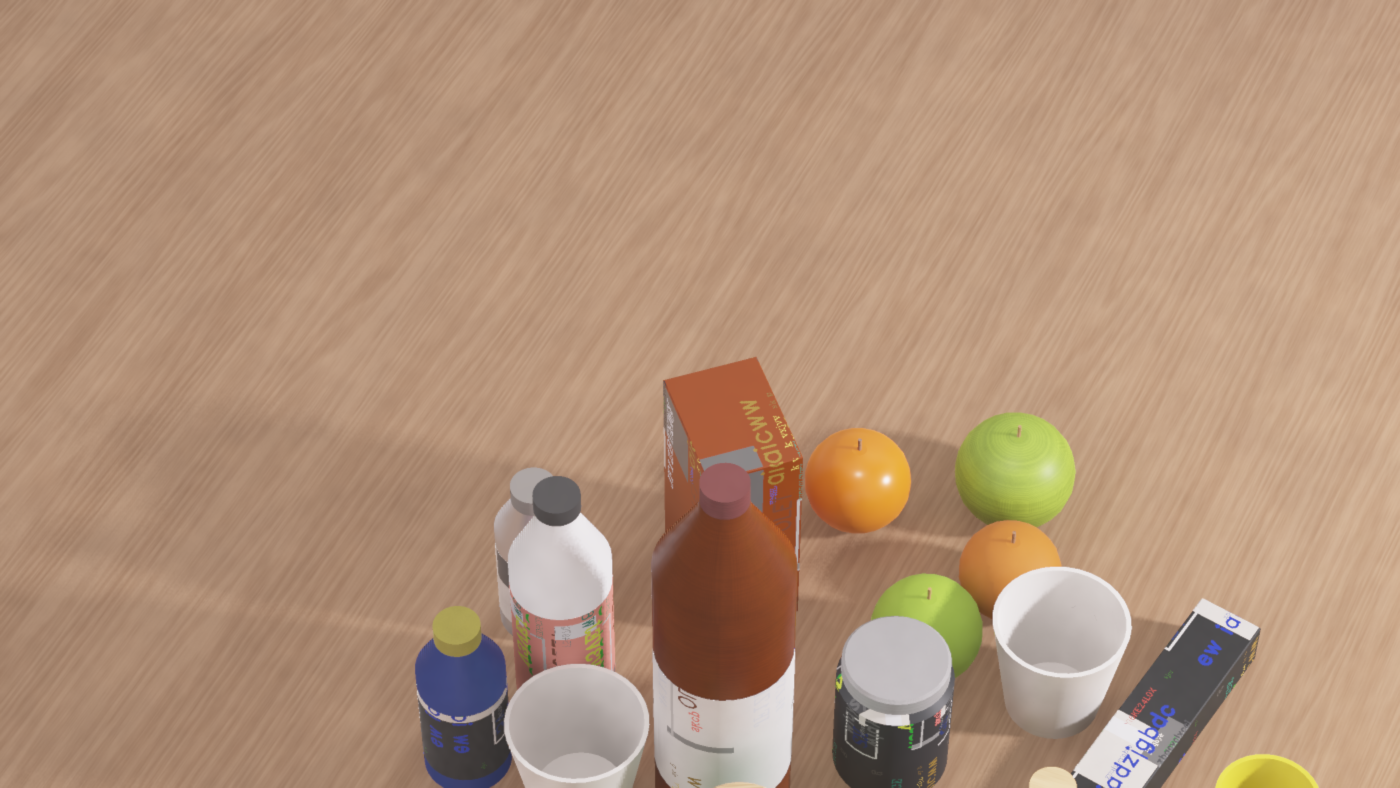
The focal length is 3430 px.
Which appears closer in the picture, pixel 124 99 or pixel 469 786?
pixel 469 786

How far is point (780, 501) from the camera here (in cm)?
222.6

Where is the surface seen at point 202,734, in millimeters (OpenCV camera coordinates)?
(-328, 224, 2258)

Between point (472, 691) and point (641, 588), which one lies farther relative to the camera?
point (641, 588)

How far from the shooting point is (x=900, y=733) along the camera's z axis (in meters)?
2.159

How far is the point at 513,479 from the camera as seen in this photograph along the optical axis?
2225 mm

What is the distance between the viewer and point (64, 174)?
8.512 ft

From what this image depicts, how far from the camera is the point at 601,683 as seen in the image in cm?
220.1

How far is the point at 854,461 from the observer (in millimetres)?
2324

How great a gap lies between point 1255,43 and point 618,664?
775 millimetres

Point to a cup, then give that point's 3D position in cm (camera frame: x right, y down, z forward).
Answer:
(577, 728), at (-8.0, 21.7, 223.0)

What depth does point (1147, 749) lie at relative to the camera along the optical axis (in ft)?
7.242

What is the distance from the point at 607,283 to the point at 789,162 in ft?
0.605

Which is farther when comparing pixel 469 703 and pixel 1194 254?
pixel 1194 254

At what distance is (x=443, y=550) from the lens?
2359mm

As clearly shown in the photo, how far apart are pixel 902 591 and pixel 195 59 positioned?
78.0cm

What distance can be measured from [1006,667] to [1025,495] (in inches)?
5.97

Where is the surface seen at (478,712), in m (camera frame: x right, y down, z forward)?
(-0.140, 0.201, 2.164)
